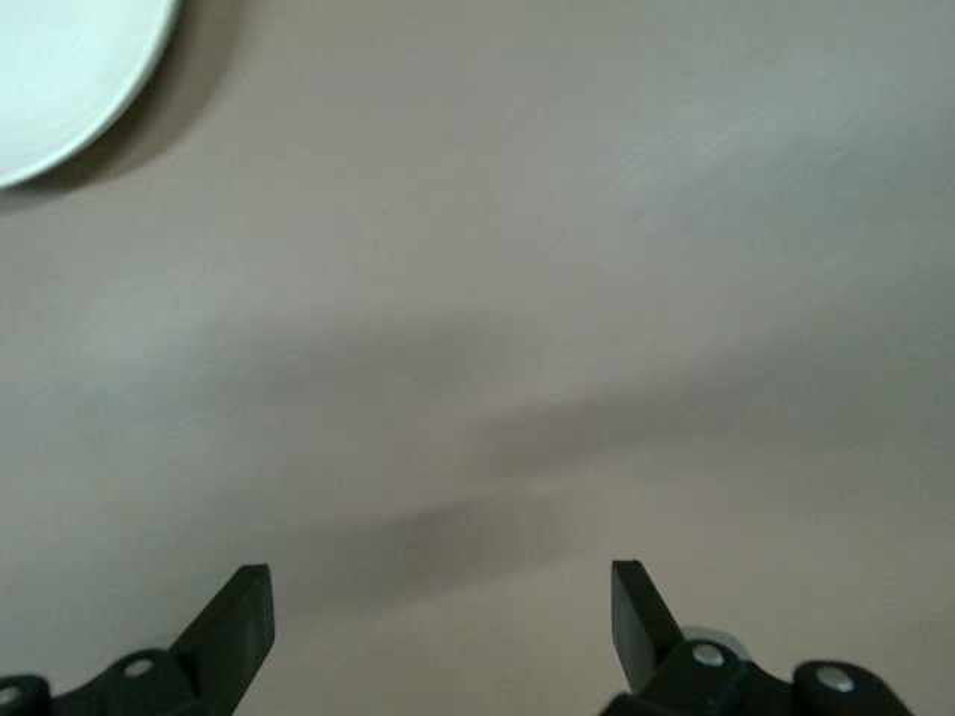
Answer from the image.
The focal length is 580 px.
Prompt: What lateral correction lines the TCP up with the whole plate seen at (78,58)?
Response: 13.4 cm left.

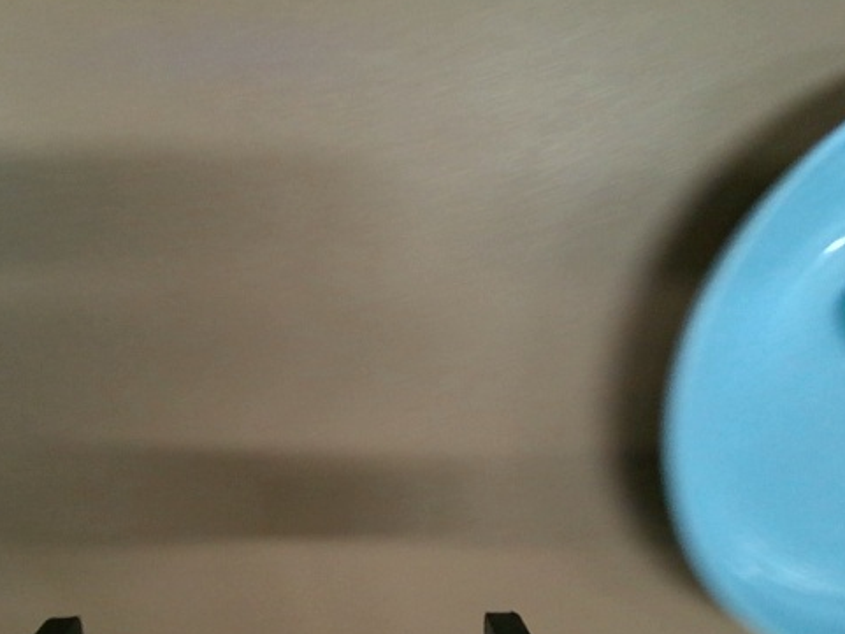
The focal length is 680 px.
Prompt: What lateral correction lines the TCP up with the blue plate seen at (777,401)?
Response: 15.4 cm right.

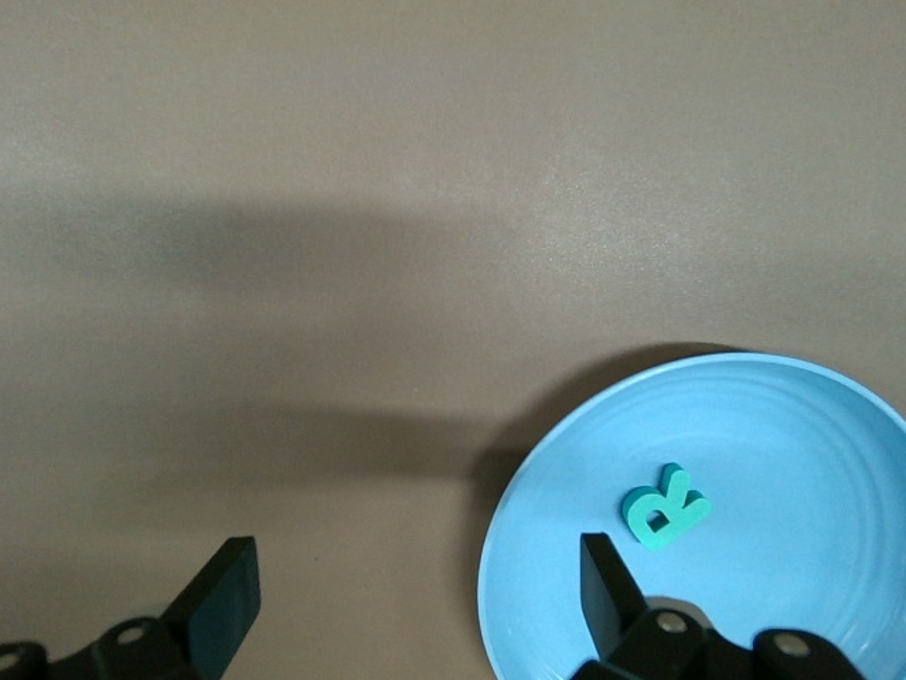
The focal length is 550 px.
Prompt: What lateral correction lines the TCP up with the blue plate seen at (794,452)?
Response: 15.8 cm right.

